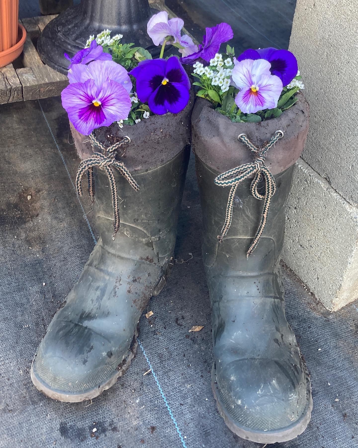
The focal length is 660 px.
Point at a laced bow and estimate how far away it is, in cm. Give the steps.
Position in the image: (244, 174)
Edge pixels: (248, 257), (277, 130)
Span in pixels = sqrt((277 - 248)^2 + (257 - 130)^2) = 130 px
Actual span: about 14.8 cm
Distance from the camera = focal length * actual span / span in pixels = 660 * 14.8 / 130 = 75.1 cm
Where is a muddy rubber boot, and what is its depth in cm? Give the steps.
Position in the image: (251, 272)
Edge pixels: (240, 124), (261, 441)
Span in pixels = sqrt((261 - 240)^2 + (441 - 124)^2) = 318 px
Actual span: about 38.3 cm
Distance from the camera = focal length * actual span / span in pixels = 660 * 38.3 / 318 = 79.5 cm
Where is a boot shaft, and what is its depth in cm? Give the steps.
Position in the image: (143, 206)
Edge pixels: (102, 241), (189, 155)
Span in pixels = sqrt((189 - 102)^2 + (241 - 155)^2) = 122 px
Actual span: about 15.4 cm
Distance from the camera = focal length * actual span / span in pixels = 660 * 15.4 / 122 = 83.3 cm
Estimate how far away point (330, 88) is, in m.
0.836
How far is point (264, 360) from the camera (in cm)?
79.5
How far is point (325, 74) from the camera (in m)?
0.839
